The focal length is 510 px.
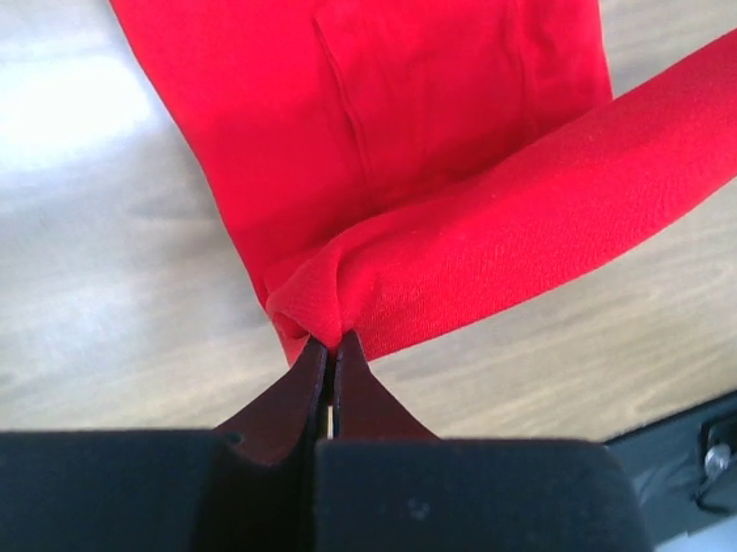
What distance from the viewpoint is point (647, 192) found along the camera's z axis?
0.18m

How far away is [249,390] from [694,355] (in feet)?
1.15

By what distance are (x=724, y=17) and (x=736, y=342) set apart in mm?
249

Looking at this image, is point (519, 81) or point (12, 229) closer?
point (12, 229)

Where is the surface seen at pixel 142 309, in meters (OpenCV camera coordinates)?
(-0.121, 0.018, 0.270)

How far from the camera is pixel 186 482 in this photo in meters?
0.03

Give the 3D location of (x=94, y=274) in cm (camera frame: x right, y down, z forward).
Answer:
(-14.1, -0.1, 25.8)

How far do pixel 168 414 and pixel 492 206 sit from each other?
21.7 centimetres

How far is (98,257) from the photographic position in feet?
0.84

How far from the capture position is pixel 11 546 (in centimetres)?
2.9

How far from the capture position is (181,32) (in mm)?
231

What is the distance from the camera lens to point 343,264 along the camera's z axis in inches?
6.55

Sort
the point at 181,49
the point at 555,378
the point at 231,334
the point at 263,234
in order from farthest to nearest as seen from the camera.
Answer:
the point at 555,378 > the point at 231,334 > the point at 263,234 > the point at 181,49

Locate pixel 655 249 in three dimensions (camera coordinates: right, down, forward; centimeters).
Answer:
(20.6, -1.9, 37.0)

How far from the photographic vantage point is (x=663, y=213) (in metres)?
0.18

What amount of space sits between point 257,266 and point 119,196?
0.250 feet

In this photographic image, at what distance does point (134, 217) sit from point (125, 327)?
60 millimetres

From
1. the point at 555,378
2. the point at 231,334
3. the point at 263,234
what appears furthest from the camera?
the point at 555,378

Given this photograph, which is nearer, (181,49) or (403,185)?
(181,49)

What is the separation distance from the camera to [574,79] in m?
0.30

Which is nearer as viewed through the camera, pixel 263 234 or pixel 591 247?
pixel 591 247

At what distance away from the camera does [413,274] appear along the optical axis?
16.9 cm

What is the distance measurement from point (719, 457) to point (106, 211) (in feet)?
1.66
